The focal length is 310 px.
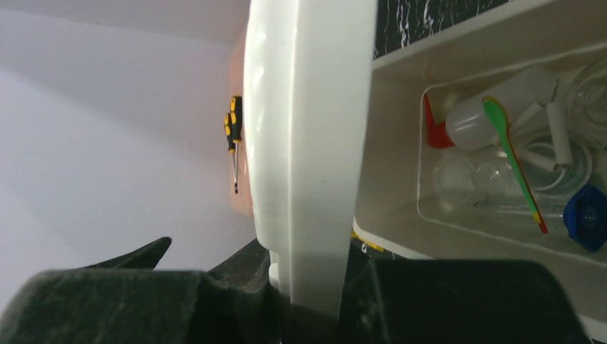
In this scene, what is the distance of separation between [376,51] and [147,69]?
0.537 m

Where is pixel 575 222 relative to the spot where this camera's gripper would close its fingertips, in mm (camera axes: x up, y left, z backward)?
(-24, -244, -118)

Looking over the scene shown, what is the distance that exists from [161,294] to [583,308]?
0.897 feet

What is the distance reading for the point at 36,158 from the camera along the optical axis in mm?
652

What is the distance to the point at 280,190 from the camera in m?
0.063

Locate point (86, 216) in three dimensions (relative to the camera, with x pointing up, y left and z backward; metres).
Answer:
(-0.091, 0.487, -0.687)

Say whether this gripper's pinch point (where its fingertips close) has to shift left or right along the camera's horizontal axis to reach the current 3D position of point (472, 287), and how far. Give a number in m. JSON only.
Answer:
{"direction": "right", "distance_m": 0.026}

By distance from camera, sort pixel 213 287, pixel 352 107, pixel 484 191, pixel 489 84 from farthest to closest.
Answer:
pixel 484 191 > pixel 489 84 > pixel 352 107 > pixel 213 287

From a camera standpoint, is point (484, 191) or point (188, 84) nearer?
point (484, 191)

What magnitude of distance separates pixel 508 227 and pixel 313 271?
1.244ft

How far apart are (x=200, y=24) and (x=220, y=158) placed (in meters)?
0.321

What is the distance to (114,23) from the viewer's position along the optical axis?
0.707 m

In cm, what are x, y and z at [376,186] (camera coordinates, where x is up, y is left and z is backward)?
(-1.5, -9.5, -41.0)

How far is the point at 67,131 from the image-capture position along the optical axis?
2.211 feet

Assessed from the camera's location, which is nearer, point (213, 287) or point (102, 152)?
point (213, 287)

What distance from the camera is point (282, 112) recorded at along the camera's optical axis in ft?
0.189

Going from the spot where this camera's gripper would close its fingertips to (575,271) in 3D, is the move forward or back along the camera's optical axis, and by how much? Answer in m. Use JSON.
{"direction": "forward", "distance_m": 0.111}

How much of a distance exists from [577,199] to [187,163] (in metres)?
0.736

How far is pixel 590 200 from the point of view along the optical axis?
0.268m

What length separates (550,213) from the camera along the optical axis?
0.309 metres

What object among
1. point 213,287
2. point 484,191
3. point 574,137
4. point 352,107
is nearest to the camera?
point 213,287

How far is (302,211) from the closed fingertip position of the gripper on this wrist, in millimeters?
88

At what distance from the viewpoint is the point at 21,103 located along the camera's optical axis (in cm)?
64.3

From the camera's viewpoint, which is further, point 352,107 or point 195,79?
point 195,79

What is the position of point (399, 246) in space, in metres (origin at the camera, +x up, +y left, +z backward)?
(-0.075, -0.100, -0.325)

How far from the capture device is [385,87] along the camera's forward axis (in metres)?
0.395

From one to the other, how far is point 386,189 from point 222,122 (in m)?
0.534
